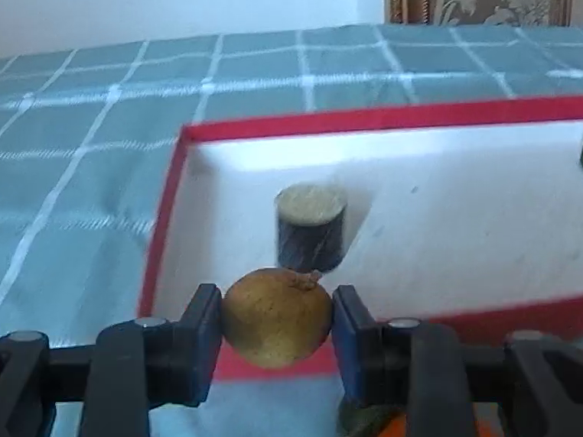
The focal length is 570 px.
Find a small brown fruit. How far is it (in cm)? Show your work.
Pixel: (275, 315)
Edges: (276, 268), (276, 368)
Apparent span = 368 - 268 = 100 px
Actual span ≈ 2.5 cm
Distance from the camera = focal length · actual span / apparent span = 570 · 2.5 / 100 = 14.2 cm
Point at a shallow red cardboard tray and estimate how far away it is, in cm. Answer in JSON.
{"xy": [479, 224], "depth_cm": 30.6}
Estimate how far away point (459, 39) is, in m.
0.61
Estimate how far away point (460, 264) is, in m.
0.28
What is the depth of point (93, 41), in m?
0.86
